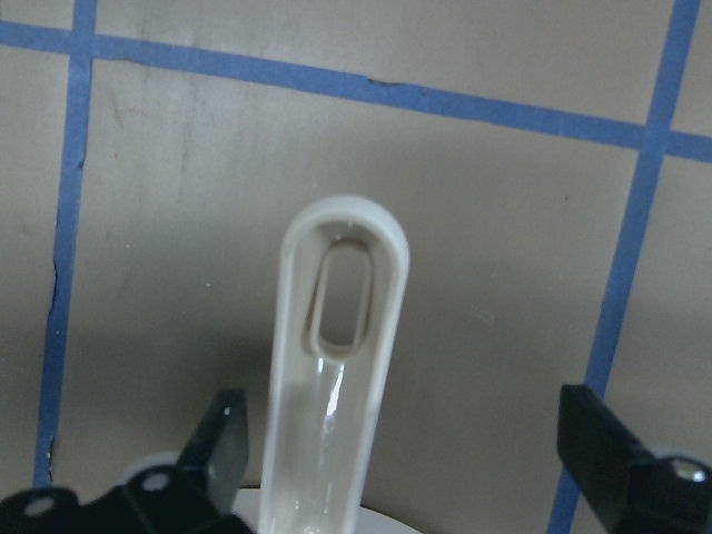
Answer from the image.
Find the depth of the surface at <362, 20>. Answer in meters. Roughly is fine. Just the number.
0.21
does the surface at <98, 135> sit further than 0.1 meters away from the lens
Yes
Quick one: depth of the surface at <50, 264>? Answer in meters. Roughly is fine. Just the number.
0.23
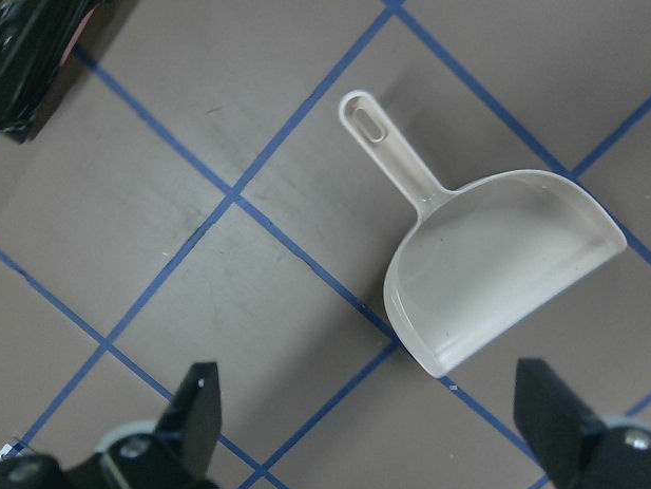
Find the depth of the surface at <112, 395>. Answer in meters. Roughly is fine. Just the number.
0.59
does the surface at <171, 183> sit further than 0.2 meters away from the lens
Yes
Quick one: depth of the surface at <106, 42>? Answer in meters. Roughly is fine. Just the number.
0.49
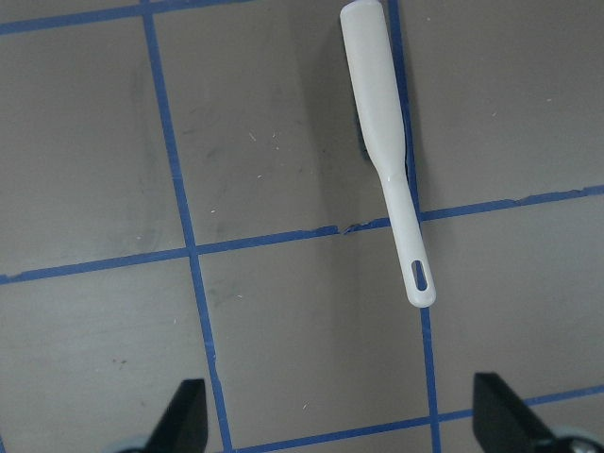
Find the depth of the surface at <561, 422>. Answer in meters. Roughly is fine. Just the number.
0.52
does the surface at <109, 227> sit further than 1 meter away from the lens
No
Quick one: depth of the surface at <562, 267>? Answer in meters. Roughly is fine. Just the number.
0.48
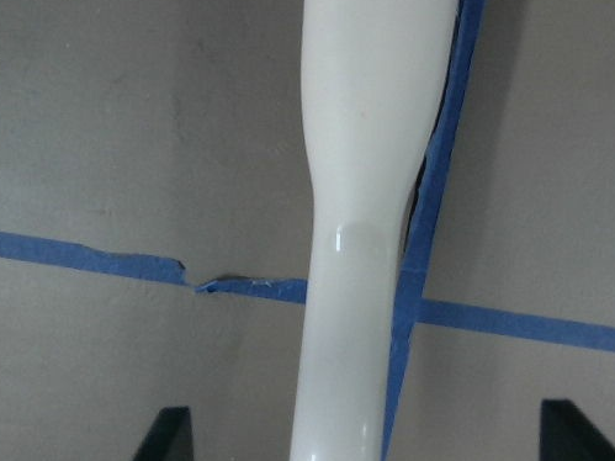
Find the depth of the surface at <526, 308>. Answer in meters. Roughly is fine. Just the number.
0.21
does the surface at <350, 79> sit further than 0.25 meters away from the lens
No
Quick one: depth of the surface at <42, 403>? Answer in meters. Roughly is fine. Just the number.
0.23
